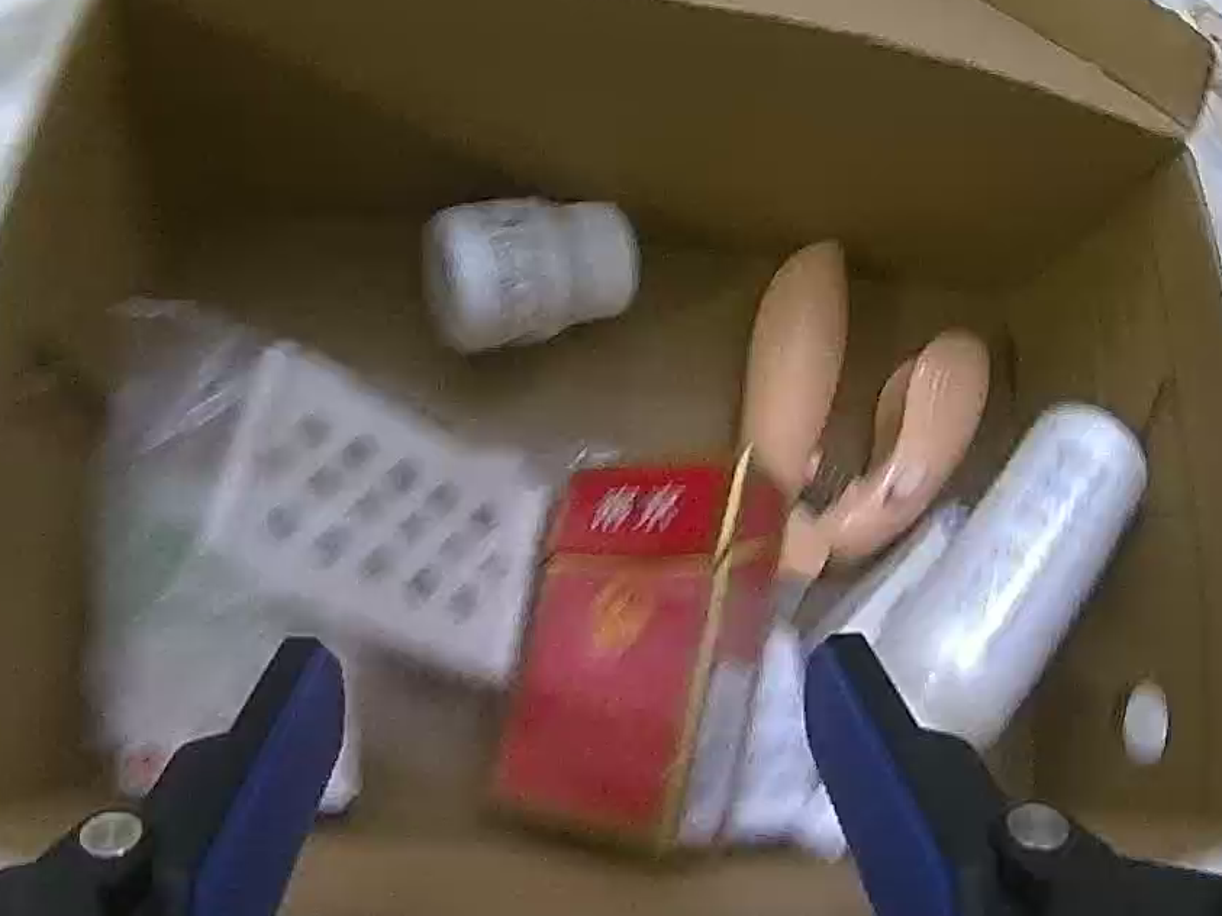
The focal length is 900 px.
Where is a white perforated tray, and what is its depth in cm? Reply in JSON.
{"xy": [376, 528], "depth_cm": 19.4}
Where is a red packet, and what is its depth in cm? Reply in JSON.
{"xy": [644, 658], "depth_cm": 18.6}
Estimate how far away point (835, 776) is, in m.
0.100
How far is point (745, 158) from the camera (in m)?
0.226
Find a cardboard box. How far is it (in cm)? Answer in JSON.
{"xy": [1209, 499], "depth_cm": 18.1}
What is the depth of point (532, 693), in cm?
19.8
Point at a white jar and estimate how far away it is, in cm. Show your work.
Pixel: (528, 274)
Opposite edges: (425, 285), (639, 253)
Apparent size = sqrt((639 - 425)**2 + (285 - 253)**2) = 216 px
Actual size ~ 5.7 cm
Distance from the camera = focal length * actual size / apparent size = 900 * 5.7 / 216 = 23.8 cm
